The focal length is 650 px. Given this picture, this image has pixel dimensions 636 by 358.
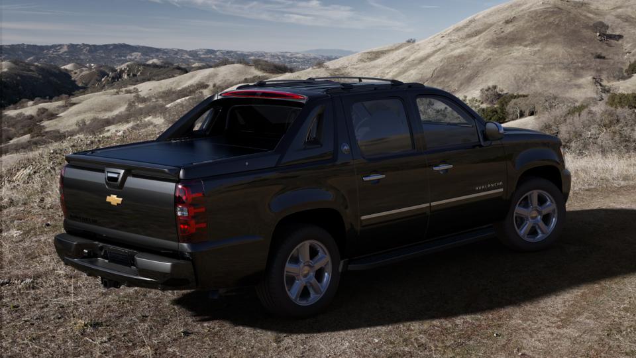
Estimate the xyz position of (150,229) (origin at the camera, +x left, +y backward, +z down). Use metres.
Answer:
(1.16, -4.50, 0.35)

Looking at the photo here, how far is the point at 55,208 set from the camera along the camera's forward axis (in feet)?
30.1

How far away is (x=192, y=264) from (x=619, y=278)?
153 inches

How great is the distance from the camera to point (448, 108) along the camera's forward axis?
6.27 m

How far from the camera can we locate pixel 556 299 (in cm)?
538

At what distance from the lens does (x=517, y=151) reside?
6.54 metres

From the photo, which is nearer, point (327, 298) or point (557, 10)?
point (327, 298)

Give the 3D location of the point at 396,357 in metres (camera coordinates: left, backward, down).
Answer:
(-0.53, -4.35, 1.20)

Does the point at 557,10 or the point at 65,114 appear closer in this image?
the point at 65,114

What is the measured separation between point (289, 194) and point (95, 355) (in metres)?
1.73

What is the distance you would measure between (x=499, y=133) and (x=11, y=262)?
516 cm

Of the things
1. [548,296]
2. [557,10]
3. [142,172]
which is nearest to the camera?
[142,172]

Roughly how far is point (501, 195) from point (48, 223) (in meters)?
5.67

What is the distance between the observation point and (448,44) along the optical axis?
61.5 metres

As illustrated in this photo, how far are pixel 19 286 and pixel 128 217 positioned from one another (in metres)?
1.99

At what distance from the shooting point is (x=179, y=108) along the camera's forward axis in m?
33.8

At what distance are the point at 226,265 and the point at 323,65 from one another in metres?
64.0

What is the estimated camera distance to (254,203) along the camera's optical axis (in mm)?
4602

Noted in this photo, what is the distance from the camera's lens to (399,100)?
5746 millimetres

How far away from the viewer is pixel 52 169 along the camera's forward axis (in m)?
12.3

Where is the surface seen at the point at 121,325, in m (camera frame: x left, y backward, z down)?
(1.49, -4.92, 1.11)

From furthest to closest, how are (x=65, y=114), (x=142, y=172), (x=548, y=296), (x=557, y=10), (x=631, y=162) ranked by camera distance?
(x=557, y=10)
(x=65, y=114)
(x=631, y=162)
(x=548, y=296)
(x=142, y=172)

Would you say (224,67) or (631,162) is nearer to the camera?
(631,162)
